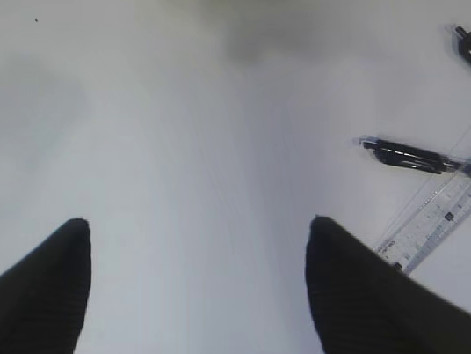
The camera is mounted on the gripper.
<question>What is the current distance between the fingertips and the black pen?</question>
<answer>23.1 cm</answer>
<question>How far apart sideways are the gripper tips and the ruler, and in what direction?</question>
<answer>right by 16.3 cm</answer>
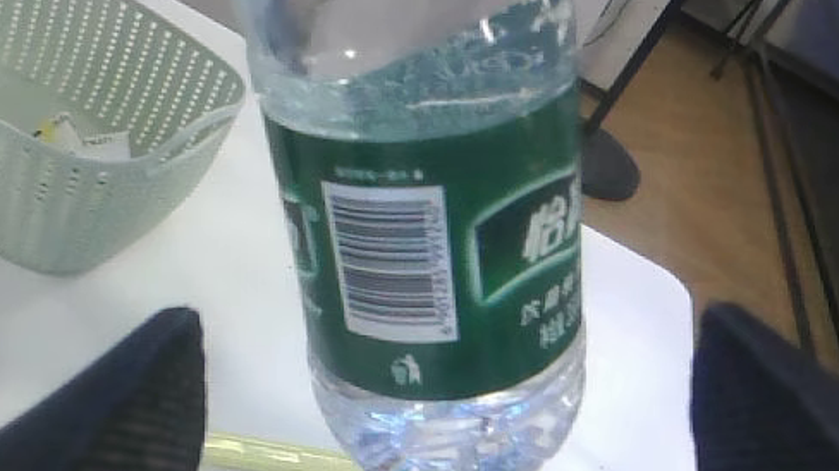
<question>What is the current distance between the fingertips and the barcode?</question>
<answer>4.4 cm</answer>
